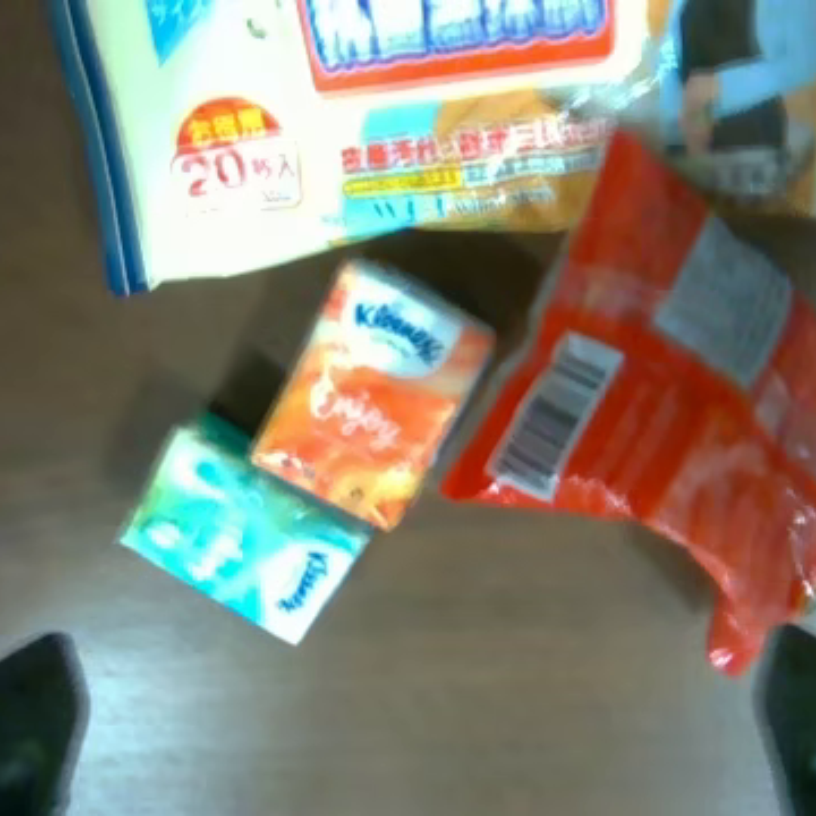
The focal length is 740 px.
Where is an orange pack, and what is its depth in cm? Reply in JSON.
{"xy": [395, 352], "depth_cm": 22.9}
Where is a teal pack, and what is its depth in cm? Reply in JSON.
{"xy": [225, 529], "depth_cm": 25.2}
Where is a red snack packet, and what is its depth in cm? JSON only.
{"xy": [692, 418], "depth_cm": 20.9}
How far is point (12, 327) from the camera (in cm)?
27.6
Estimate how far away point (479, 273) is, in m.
0.245
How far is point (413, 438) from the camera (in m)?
0.236
